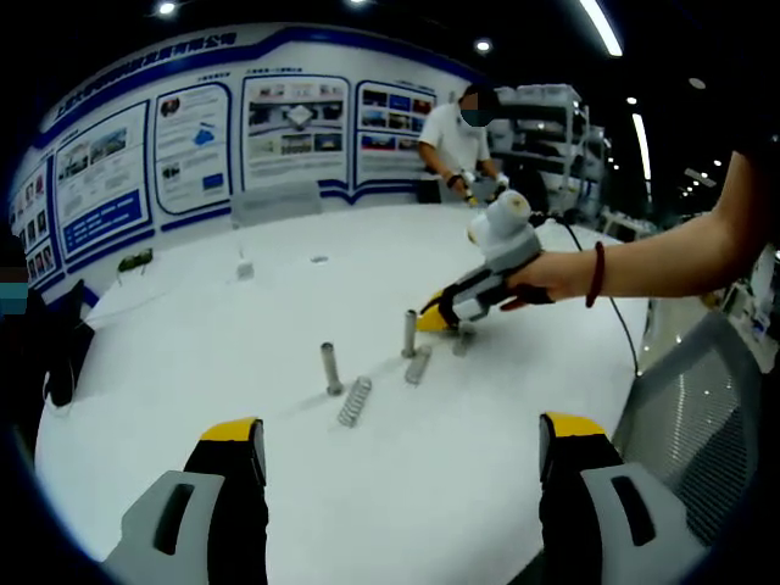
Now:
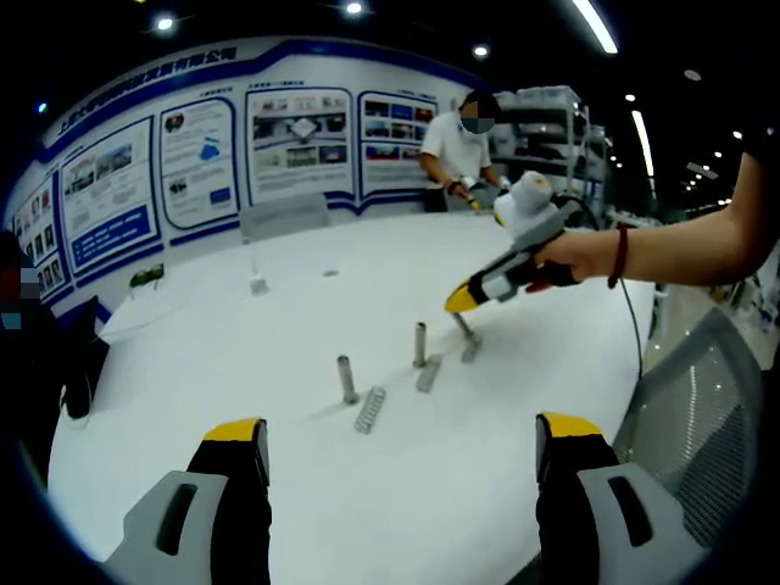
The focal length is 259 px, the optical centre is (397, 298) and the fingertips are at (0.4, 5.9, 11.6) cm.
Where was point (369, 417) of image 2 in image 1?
[354, 409]
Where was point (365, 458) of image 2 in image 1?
[353, 452]
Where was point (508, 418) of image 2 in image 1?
[502, 415]
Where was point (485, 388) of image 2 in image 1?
[477, 382]
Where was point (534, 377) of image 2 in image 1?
[527, 373]
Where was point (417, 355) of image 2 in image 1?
[406, 344]
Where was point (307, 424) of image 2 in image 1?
[292, 416]
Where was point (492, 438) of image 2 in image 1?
[485, 435]
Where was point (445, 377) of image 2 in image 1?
[435, 369]
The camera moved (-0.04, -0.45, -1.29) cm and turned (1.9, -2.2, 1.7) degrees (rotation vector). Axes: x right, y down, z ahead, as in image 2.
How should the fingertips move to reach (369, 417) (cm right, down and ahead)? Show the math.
In image 1: (354, 409)
Lens distortion: small
Corrected for the turn = (354, 409) rotated by (-1.9, 2.2, -1.7) degrees = (367, 420)
Shift in y = 420 - 417 = 3 px, too small to triangulate
Depth by eye ~ 23.6 cm
Right of the camera ~ -2.7 cm
Down from the camera ~ 11.7 cm
Offset = (right, down, depth) - fingertips = (-2.7, 11.7, 23.6) - (0.4, 5.9, 11.6) = (-3.1, 5.8, 12.0) cm
If I closed now, would that point be between the fingertips? no
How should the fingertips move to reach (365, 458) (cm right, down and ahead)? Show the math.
In image 1: (353, 452)
Lens distortion: too large to triangulate
Depth by eye ~ 19.6 cm
Right of the camera ~ -2.8 cm
Down from the camera ~ 14.2 cm
Offset = (right, down, depth) - fingertips = (-2.8, 14.2, 19.6) - (0.4, 5.9, 11.6) = (-3.2, 8.3, 8.0) cm
If I closed now, would that point be between the fingertips? no
